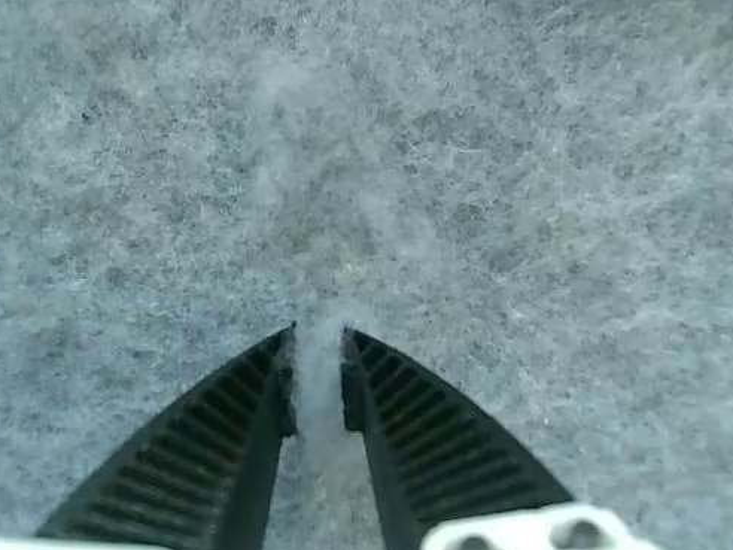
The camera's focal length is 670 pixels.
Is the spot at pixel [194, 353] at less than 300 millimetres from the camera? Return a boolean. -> true
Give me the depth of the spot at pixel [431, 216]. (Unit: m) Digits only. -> 0.136
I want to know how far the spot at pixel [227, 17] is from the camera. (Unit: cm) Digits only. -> 13.9
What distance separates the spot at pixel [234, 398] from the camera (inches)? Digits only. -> 4.3
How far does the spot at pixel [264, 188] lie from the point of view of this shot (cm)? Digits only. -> 13.8
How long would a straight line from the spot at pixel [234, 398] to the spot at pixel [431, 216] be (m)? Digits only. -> 0.054
